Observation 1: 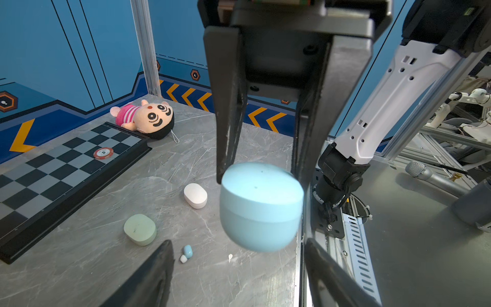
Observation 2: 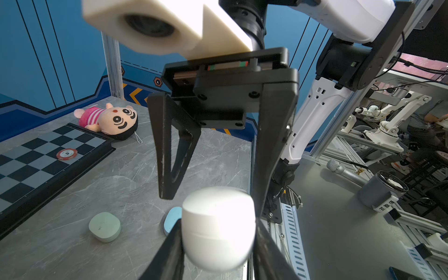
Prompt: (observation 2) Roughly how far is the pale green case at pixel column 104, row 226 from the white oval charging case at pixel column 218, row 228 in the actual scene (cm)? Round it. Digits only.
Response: 35

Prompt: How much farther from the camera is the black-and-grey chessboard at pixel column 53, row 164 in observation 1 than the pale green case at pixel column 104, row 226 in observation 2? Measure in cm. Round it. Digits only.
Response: 7

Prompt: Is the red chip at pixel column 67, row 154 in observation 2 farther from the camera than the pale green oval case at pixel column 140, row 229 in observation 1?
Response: Yes.

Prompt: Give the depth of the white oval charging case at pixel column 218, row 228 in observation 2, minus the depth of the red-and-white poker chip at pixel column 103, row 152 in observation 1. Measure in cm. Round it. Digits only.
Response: -35

